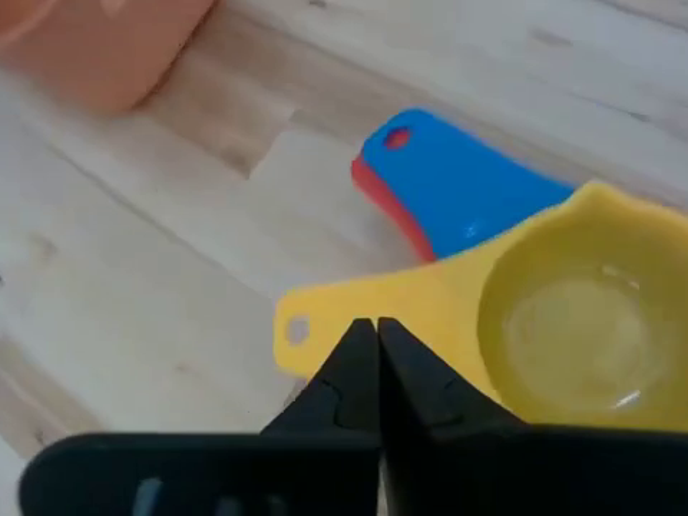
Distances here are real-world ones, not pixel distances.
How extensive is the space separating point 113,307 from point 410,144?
0.17 meters

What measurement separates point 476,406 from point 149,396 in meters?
0.19

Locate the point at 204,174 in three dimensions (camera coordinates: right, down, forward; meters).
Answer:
(-0.073, -0.044, 0.240)

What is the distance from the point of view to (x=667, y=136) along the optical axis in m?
0.20

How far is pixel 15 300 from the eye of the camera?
24.3 centimetres

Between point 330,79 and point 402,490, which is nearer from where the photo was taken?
point 402,490

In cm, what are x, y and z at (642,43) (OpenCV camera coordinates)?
(13.3, -9.6, 21.1)

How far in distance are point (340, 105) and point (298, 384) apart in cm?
13.8

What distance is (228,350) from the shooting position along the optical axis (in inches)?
8.32

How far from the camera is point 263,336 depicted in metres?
0.21

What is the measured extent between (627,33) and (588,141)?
5.7 cm

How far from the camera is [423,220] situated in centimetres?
14.2

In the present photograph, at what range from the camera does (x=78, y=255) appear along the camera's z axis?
0.794ft

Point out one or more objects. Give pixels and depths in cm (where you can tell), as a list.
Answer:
- yellow cup (605, 323)
- blue cup (462, 179): 14.3 cm
- red cup (379, 194)

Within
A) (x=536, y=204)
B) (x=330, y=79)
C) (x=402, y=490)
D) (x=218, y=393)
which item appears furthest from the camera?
(x=330, y=79)

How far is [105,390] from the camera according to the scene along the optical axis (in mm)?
218

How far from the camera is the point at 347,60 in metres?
0.24

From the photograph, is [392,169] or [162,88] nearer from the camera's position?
[392,169]
